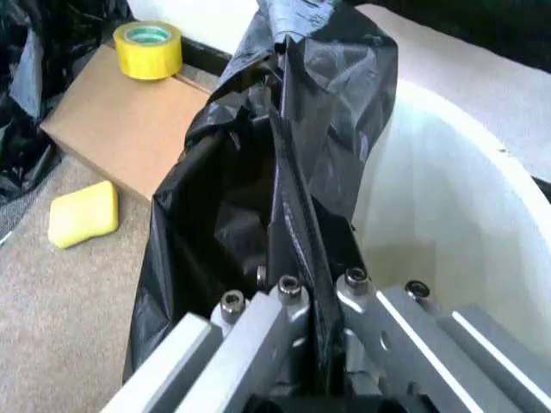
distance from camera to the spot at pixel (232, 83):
20.5 centimeters.
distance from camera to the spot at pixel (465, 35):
27.6 centimeters.
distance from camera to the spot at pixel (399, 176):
26.1 centimeters.
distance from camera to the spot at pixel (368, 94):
17.4 centimeters.
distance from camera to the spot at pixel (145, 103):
51.5 centimeters.
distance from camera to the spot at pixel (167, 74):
53.2 centimeters.
